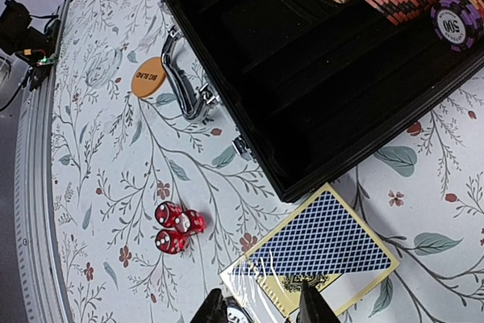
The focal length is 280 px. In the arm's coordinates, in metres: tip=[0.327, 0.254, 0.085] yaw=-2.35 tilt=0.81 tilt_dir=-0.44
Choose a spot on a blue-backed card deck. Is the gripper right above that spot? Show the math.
Blue-backed card deck: pixel (323, 246)
Going straight down, the gripper lands at: (297, 279)
Error right in the picture ≈ 0.016 m
Error up in the picture ≈ 0.018 m
Picture right, in the arm's axes = (cos(yaw), sin(yaw)) = (cos(-2.35), sin(-2.35)) = (-0.703, -0.711)
Picture up, in the arm's axes = (-sin(yaw), cos(yaw)) = (0.711, -0.703)
Move = error right * picture right + error up * picture up = 0.016 * (-0.703, -0.711) + 0.018 * (0.711, -0.703) = (0.002, -0.024) m
Goal = tip + move = (0.327, 0.254) + (0.002, -0.024) = (0.329, 0.230) m
Distance to move = sqrt(0.002^2 + (-0.024)^2) = 0.024 m
Lined up (within 0.02 m)? 0.024 >= 0.02, so no
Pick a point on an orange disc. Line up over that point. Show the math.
Orange disc: pixel (149, 77)
Going straight down, the gripper lands at: (297, 279)
Error right in the picture ≈ -0.146 m
Error up in the picture ≈ 0.186 m
Picture right, in the arm's axes = (cos(yaw), sin(yaw)) = (cos(-2.35), sin(-2.35)) = (-0.703, -0.711)
Picture up, in the arm's axes = (-sin(yaw), cos(yaw)) = (0.711, -0.703)
Move = error right * picture right + error up * picture up = -0.146 * (-0.703, -0.711) + 0.186 * (0.711, -0.703) = (0.235, -0.027) m
Goal = tip + move = (0.327, 0.254) + (0.235, -0.027) = (0.562, 0.227) m
Distance to move = sqrt(0.235^2 + (-0.027)^2) = 0.237 m
Already lined up (within 0.02 m)? 0.237 >= 0.02, so no
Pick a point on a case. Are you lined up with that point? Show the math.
Case: pixel (298, 102)
Going straight down, the gripper lands at: (297, 279)
Error right in the picture ≈ 0.008 m
Error up in the picture ≈ 0.109 m
Picture right, in the arm's axes = (cos(yaw), sin(yaw)) = (cos(-2.35), sin(-2.35)) = (-0.703, -0.711)
Picture up, in the arm's axes = (-sin(yaw), cos(yaw)) = (0.711, -0.703)
Move = error right * picture right + error up * picture up = 0.008 * (-0.703, -0.711) + 0.109 * (0.711, -0.703) = (0.072, -0.082) m
Goal = tip + move = (0.327, 0.254) + (0.072, -0.082) = (0.399, 0.172) m
Distance to move = sqrt(0.072^2 + (-0.082)^2) = 0.109 m
Lined up (within 0.02 m)? 0.109 >= 0.02, so no
